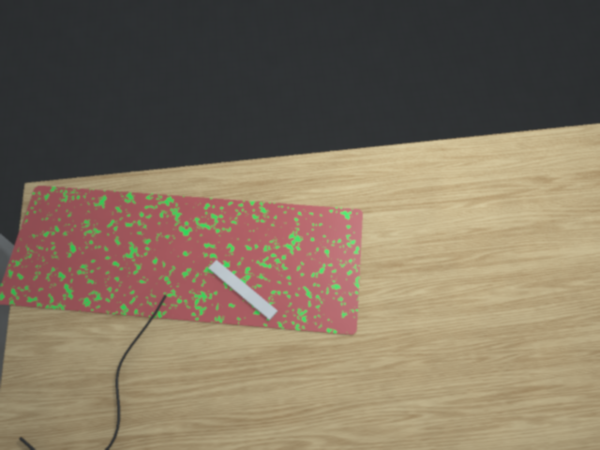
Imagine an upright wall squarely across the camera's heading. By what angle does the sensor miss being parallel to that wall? 64 degrees.
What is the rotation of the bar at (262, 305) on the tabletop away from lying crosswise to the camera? 40 degrees.
